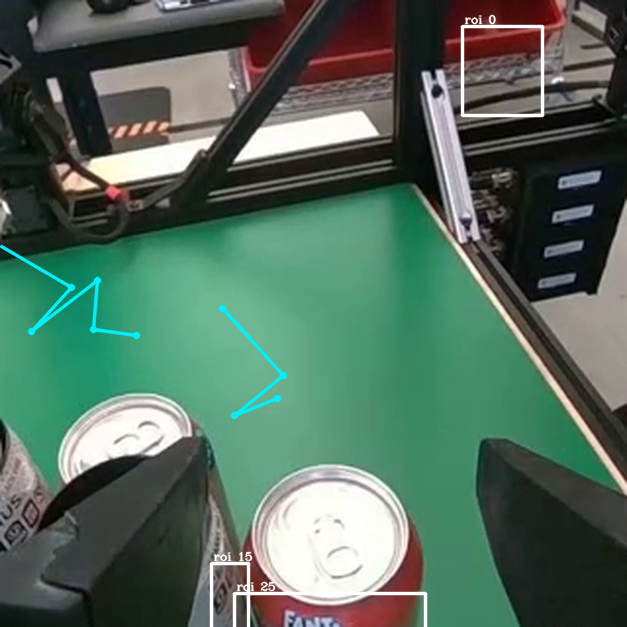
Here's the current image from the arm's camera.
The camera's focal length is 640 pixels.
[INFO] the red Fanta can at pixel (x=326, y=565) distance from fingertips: 112 millimetres
